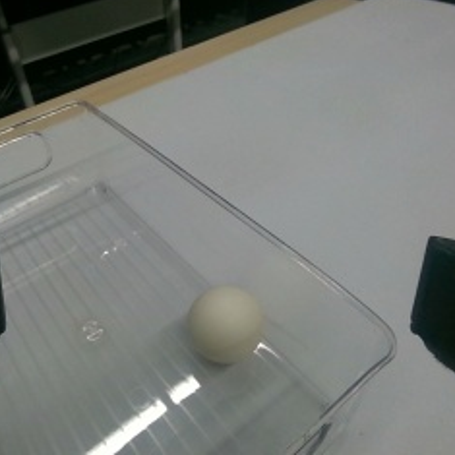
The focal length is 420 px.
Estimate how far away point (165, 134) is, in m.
0.420
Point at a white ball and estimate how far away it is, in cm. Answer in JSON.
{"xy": [225, 318], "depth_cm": 22.0}
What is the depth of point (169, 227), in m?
0.324
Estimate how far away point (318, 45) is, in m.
0.545
